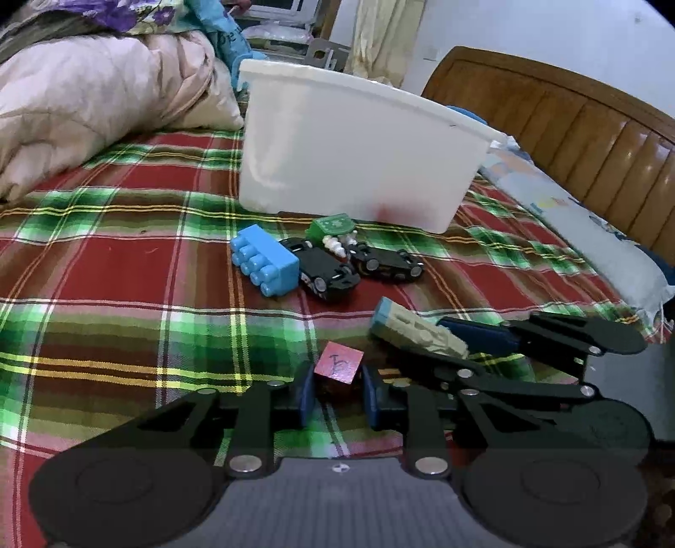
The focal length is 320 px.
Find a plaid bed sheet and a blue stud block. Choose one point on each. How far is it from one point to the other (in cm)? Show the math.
Plaid bed sheet: pixel (127, 274), depth ≈ 16.9 cm
Blue stud block: pixel (264, 259), depth ≈ 18.4 cm
Gap in the image plane ≈ 9.1 cm
Depth gap = 18.4 - 16.9 = 1.5 cm
Distance = √(gap in the image plane² + depth gap²) = √(9.1² + 1.5²) = 9.2 cm
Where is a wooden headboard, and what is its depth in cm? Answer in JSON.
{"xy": [570, 127], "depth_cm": 74.8}
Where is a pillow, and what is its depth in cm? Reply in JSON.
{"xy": [591, 236], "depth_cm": 50.8}
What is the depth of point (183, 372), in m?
0.138
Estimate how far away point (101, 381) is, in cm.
11.6
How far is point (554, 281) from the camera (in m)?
0.359
